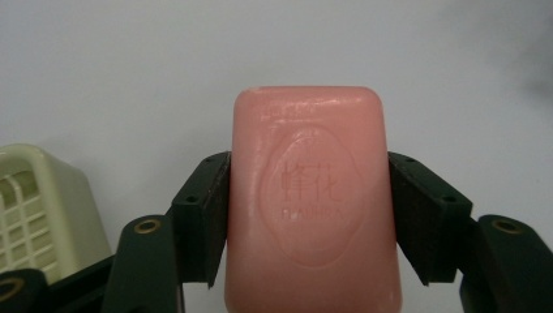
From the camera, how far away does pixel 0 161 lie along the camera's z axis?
142 mm

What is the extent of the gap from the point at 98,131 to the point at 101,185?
0.04 metres

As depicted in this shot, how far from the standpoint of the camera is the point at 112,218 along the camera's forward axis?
0.16 m

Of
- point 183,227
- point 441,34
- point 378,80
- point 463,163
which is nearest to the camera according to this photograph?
point 183,227

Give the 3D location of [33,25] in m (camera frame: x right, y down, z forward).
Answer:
(-0.200, -0.108, 0.231)

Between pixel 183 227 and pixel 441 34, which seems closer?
pixel 183 227

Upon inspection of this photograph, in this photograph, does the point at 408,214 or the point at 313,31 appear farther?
the point at 313,31

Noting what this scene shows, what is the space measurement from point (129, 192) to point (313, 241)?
135mm

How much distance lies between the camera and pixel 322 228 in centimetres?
7.1

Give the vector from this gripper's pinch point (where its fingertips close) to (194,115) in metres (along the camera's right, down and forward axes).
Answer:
(-0.064, -0.035, 0.077)

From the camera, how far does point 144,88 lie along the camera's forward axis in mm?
201

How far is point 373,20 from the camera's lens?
0.23 meters

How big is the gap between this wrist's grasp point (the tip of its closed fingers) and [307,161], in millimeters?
38

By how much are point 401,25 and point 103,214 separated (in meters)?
0.26

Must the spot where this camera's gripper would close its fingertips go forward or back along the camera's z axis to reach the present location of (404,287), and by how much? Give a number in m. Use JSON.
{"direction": "forward", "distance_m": 0.029}

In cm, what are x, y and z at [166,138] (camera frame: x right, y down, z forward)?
(-7.1, -1.2, 18.2)

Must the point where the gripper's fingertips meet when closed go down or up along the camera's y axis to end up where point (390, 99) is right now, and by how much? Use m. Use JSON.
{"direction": "up", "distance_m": 0.047}

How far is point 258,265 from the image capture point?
0.07 meters

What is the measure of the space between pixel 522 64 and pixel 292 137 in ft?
0.77

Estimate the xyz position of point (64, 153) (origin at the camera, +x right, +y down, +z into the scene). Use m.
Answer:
(-0.134, -0.002, 0.177)

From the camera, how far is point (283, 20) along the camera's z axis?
23.4 cm

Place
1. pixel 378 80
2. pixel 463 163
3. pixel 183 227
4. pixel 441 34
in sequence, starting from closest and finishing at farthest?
pixel 183 227
pixel 463 163
pixel 378 80
pixel 441 34

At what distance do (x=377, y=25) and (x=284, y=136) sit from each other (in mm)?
202

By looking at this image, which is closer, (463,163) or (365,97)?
(365,97)

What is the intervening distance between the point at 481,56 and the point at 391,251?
0.22 metres

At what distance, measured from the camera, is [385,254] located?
0.07 m

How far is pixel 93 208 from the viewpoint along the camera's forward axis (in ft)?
0.51
